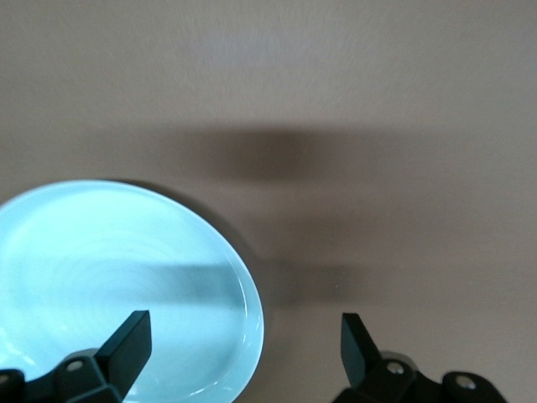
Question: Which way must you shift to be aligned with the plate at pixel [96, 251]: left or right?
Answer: The plate? left.

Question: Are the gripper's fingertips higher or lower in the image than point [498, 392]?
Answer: In the image, the gripper's fingertips appear higher than point [498, 392].

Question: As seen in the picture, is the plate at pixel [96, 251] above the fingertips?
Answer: Yes.

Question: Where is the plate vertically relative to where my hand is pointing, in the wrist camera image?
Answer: Around 2.5 centimeters up, I think.

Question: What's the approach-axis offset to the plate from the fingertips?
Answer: About 4.3 centimeters.

